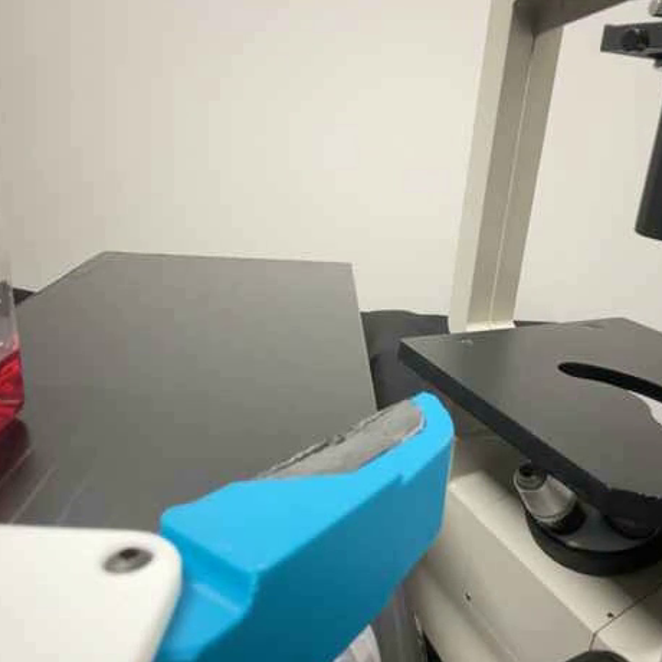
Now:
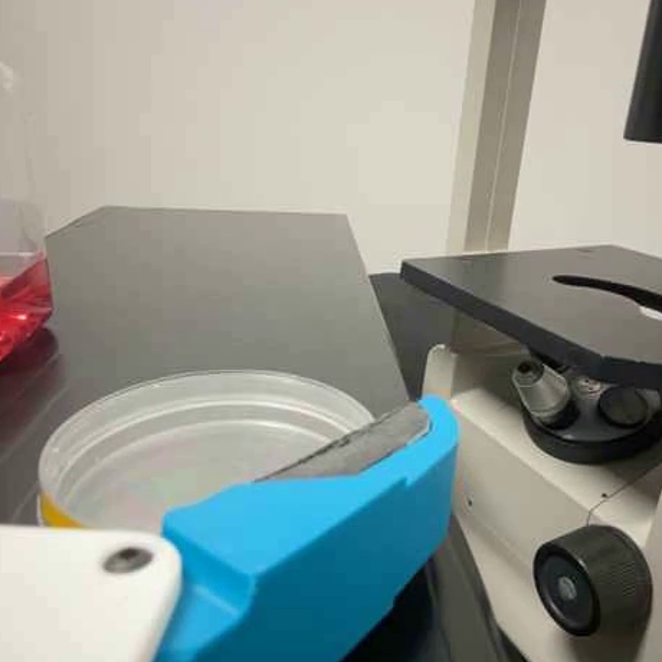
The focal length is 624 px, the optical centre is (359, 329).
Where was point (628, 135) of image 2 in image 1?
[639, 228]
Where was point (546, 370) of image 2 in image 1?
[549, 477]
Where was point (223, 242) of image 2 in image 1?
[219, 299]
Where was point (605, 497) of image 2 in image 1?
[610, 617]
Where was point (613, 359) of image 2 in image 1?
[620, 491]
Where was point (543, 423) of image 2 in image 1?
[547, 527]
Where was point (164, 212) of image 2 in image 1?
[162, 259]
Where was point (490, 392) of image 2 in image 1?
[490, 476]
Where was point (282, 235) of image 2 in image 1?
[281, 290]
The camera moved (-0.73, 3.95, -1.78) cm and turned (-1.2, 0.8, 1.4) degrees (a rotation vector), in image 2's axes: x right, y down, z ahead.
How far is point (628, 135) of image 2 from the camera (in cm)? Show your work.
In image 1: (639, 228)
Lens distortion: small
Without the rotation = (639, 228) rotated by (1.2, -0.8, -1.4) degrees = (627, 209)
Disparity in y = 209 - 135 = 74 px
Pixels from centre = 209 - 329 = -120 px
Depth = (focal length * move down - pixels from centre * move ahead) / disparity = (624 * 3.95 - (-120) * (-1.78)) / 74 = (2464.8 - 213.6) / 74 = 2251.2 / 74 = 30.4 cm
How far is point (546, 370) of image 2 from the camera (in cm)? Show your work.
In image 1: (549, 477)
Lens distortion: small
Without the rotation = (549, 477) rotated by (1.2, -0.8, -1.4) degrees = (542, 458)
Disparity in y = 458 - 370 = 88 px
Pixels from centre = 458 - 329 = 129 px
Depth = (focal length * move down - pixels from centre * move ahead) / disparity = (624 * 3.95 - 129 * (-1.78)) / 88 = (2464.8 - (-229.62)) / 88 = 2694.42 / 88 = 30.6 cm
